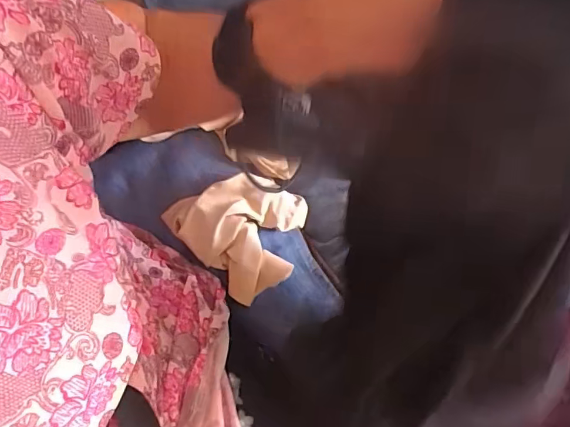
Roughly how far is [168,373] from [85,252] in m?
0.155

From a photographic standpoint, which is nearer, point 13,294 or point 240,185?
point 13,294

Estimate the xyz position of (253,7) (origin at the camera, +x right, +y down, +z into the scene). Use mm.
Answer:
(-18, -121, 271)

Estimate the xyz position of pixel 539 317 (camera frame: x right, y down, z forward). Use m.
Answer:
(0.140, 0.057, 0.267)

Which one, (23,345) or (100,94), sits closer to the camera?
(23,345)

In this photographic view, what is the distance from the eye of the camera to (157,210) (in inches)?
18.00

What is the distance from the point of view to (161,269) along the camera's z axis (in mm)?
415

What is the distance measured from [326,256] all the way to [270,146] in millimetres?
196

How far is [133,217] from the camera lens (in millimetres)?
455

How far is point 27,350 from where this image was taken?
0.208 metres

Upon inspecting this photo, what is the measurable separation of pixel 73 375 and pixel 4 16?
168 mm

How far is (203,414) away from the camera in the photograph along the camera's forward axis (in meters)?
0.341

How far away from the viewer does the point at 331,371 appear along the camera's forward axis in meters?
0.280

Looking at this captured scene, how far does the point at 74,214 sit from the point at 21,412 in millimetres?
98

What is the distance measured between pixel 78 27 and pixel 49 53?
2.7 cm

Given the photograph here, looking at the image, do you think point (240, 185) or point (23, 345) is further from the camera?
point (240, 185)

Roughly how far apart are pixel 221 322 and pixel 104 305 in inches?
5.86

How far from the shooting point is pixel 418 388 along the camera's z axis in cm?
26.3

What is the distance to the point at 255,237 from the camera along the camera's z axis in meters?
0.432

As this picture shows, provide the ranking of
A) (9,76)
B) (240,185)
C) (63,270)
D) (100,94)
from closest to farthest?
(9,76) < (63,270) < (100,94) < (240,185)

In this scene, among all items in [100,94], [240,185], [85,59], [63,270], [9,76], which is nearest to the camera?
[9,76]

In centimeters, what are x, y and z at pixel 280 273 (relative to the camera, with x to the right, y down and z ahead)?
(-0.5, 5.6, 43.5)

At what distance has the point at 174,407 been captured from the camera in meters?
0.342
